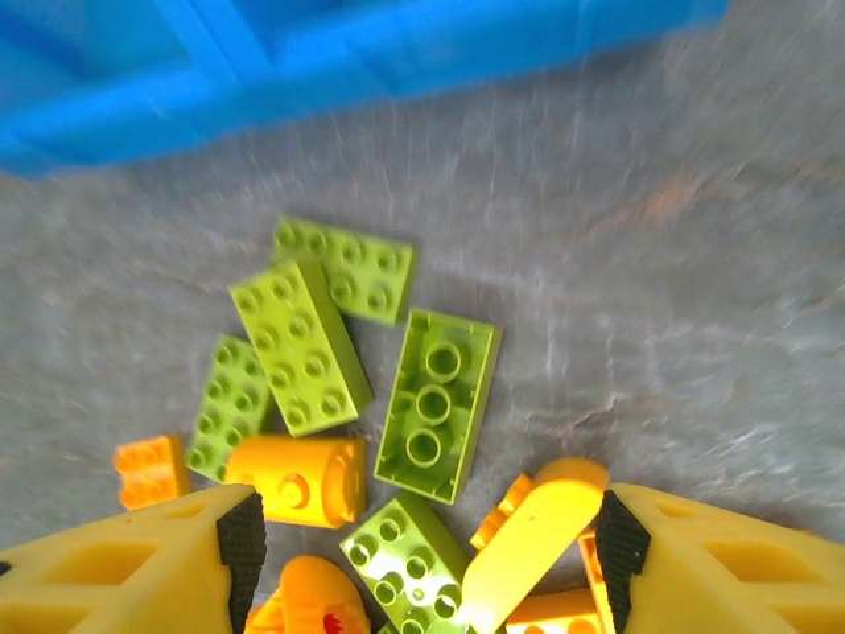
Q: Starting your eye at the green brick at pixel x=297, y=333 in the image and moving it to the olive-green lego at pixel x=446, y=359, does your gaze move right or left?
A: right
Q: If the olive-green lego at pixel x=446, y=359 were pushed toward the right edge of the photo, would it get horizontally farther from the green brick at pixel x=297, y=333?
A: yes
